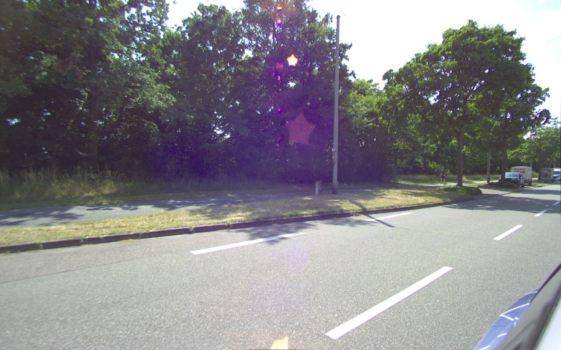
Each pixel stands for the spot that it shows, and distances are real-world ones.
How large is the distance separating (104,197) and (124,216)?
14.9 ft

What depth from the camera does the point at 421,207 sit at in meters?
12.7

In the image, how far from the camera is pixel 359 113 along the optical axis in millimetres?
25076

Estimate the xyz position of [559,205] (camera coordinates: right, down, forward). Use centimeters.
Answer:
(1326, 154, 1358)

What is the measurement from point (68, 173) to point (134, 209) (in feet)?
27.2

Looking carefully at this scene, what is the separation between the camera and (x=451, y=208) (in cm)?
1260

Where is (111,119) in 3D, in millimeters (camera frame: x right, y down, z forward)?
(-12759, -3902, 22412)

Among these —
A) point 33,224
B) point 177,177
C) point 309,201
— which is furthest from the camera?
point 177,177

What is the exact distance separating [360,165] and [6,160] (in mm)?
26630

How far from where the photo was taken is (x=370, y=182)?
2638 centimetres

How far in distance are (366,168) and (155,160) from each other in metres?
20.7

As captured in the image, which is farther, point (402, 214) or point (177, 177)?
point (177, 177)

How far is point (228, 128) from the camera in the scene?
1873cm

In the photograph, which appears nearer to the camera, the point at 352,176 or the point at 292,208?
the point at 292,208

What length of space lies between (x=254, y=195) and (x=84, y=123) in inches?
451

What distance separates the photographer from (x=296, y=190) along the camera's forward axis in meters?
17.6

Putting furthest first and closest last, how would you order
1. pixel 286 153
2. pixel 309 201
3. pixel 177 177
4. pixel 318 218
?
pixel 286 153, pixel 177 177, pixel 309 201, pixel 318 218

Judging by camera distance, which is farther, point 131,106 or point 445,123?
point 445,123

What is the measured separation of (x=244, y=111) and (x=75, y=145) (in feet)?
31.7

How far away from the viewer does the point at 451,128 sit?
21174mm

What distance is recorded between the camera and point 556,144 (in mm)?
48130

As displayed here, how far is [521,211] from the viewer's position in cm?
1166

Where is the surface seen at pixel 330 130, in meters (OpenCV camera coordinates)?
(3.82, -2.86, 20.83)
